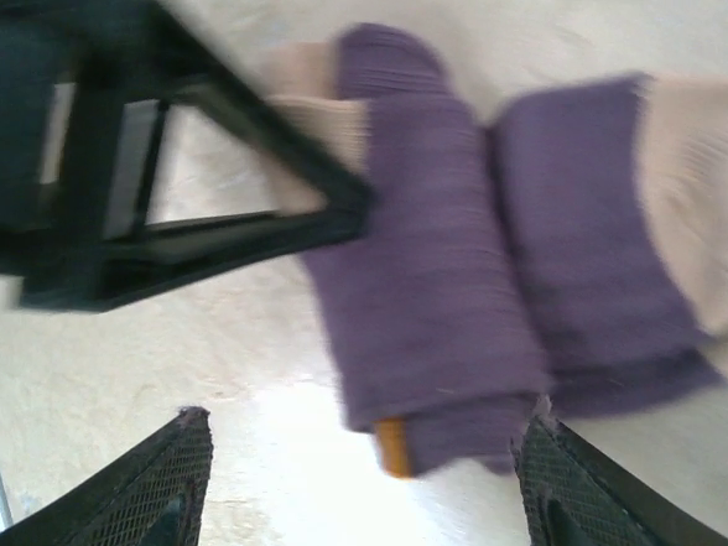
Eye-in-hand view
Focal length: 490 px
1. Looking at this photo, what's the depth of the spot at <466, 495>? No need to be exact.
15 centimeters
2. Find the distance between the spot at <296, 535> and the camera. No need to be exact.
16 centimeters
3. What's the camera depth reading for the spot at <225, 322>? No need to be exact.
19 centimeters
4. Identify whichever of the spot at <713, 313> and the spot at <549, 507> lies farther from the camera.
the spot at <713, 313>
